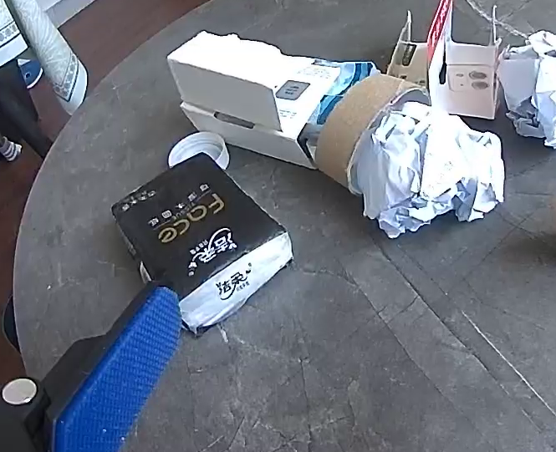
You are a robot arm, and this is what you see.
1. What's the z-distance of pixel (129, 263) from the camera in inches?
9.3 inches.
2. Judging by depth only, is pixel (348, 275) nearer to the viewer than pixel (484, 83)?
Yes.
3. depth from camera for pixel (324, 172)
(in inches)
8.5 inches.
